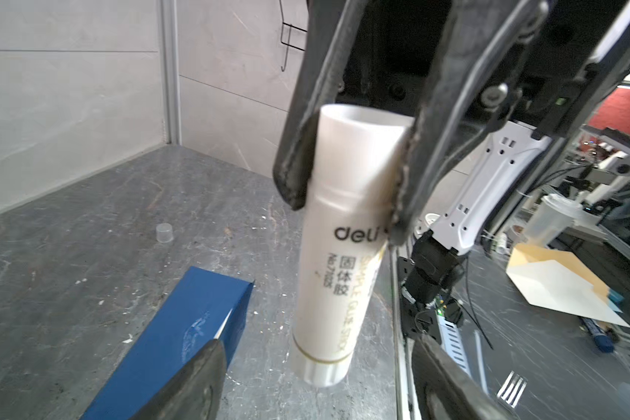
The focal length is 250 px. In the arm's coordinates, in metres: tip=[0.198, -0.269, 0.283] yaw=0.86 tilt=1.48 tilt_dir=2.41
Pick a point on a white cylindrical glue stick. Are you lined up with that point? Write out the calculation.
White cylindrical glue stick: at (353, 180)
Spot straight below the gripper: (317, 356)
Gap right in the image: about -0.006 m, after correcting for the viewing angle (in raw pixels, the point is right of the landing spot)
Gap up in the image: about -0.004 m
Image right, in the arm's axes = (cos(yaw), sin(yaw)) = (cos(0.86), sin(0.86)) = (0.652, 0.758)
Image up, in the arm's axes = (-sin(yaw), cos(yaw)) = (-0.758, 0.652)
Move = gap right * image right + gap up * image up = -0.006 * (0.652, 0.758) + (-0.004) * (-0.758, 0.652) = (-0.001, -0.007) m
Goal = tip + move = (0.198, -0.269) + (-0.001, -0.007) = (0.197, -0.276) m
Length of the move = sqrt((-0.001)^2 + (-0.007)^2) = 0.007 m
Lined up (within 0.02 m)? 0.007 < 0.02, so yes
